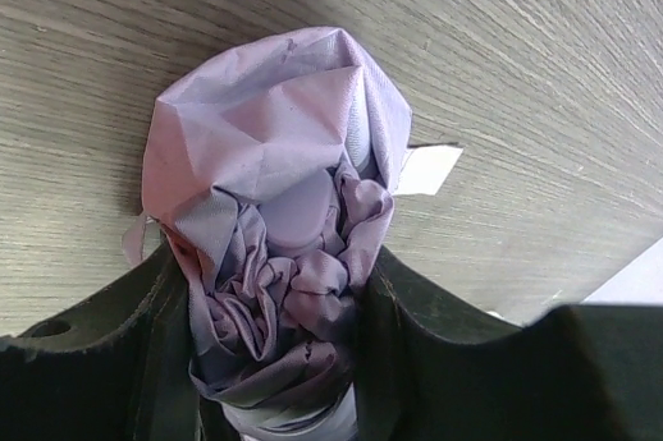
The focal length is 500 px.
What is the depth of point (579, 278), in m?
0.547
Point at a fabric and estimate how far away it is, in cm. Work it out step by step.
Position in the image: (293, 105)
Endpoints: (232, 424), (294, 32)
Size in the image = sqrt((294 - 232)**2 + (424 - 32)**2) = 397 px
Actual size ~ 9.5 cm
Distance from the camera = focal length * actual size / size in the image = 500 * 9.5 / 397 = 12.0 cm
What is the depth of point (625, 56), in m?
0.254
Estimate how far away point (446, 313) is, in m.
0.083
